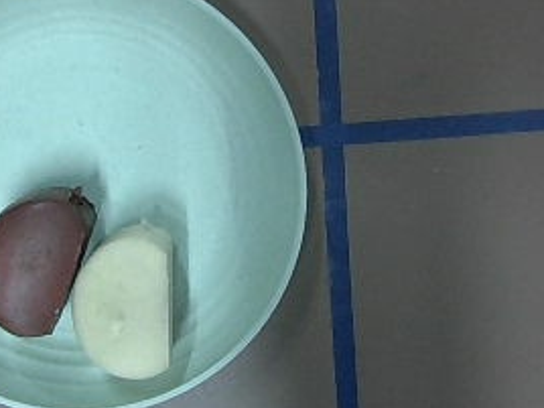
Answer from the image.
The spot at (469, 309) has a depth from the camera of 17.6 inches.
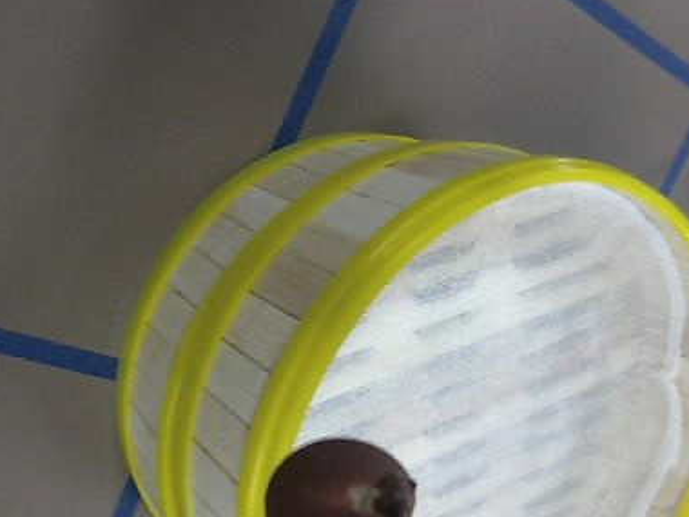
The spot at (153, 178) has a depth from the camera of 13.1 inches.
